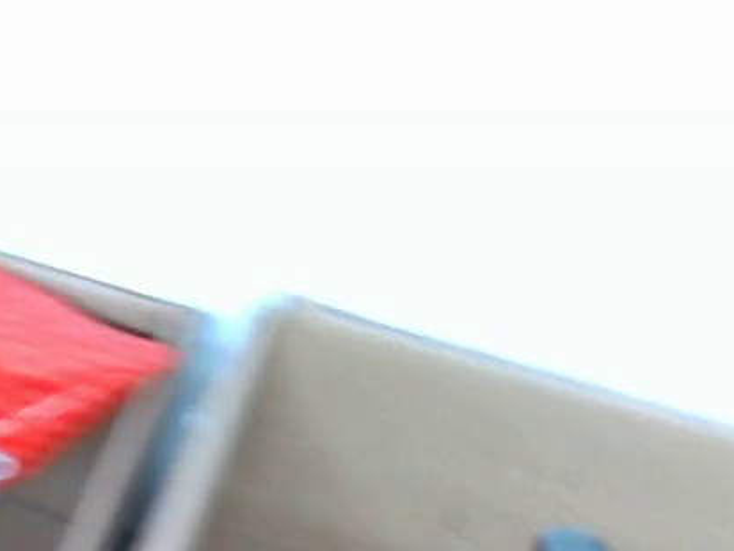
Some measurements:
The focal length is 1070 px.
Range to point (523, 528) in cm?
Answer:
40
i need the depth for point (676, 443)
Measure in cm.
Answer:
36
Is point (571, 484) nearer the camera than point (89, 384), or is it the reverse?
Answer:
point (89, 384)
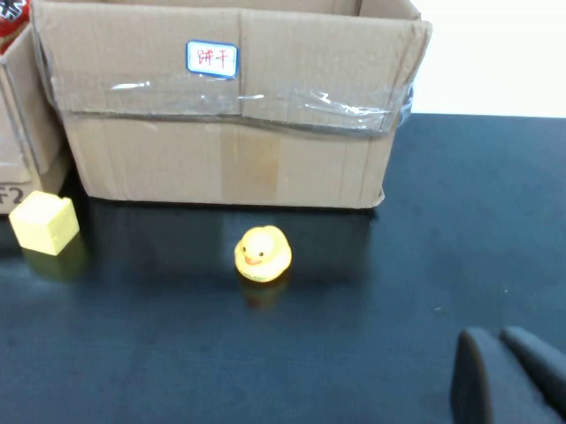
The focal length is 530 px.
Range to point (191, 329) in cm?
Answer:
41
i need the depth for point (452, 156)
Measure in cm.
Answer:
61
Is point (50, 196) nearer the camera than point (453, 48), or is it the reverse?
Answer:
point (50, 196)
